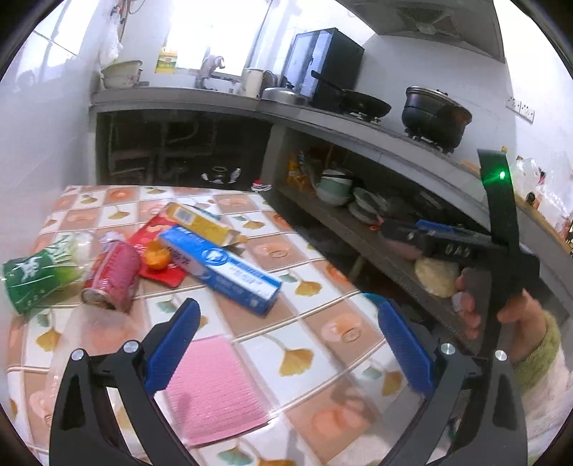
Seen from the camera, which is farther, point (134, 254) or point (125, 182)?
point (125, 182)

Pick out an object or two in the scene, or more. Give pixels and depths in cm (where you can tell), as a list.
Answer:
- yellow carton (203, 223): 32.6 cm
- pink ribbed cloth (214, 390): 15.2 cm
- green plastic wrapper (36, 276)
- crumpled red can (114, 276): 18.6 cm
- tiled-pattern table (322, 315): 30.0 cm
- long blue toothpaste box (222, 269): 28.1 cm

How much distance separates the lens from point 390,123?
3.387ft

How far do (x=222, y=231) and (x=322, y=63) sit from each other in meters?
1.219

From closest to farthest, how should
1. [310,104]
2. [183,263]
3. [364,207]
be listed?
[183,263] < [364,207] < [310,104]

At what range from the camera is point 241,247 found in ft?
1.291

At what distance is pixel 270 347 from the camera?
240 millimetres

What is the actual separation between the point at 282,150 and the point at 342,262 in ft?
2.354

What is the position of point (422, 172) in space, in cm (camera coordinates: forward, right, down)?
(53.2, 39.7, -20.3)

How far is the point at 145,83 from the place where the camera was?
3.028 feet

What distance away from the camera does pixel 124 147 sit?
1070 mm

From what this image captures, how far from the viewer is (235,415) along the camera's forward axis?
14.1cm

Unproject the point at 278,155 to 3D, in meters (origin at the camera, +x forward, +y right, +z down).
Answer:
(1.077, -0.039, -0.445)

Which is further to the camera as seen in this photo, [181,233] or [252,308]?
[181,233]

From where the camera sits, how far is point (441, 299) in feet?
1.949

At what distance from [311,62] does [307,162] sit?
2.704ft

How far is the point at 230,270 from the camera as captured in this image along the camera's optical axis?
0.285 metres

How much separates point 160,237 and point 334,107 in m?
1.030
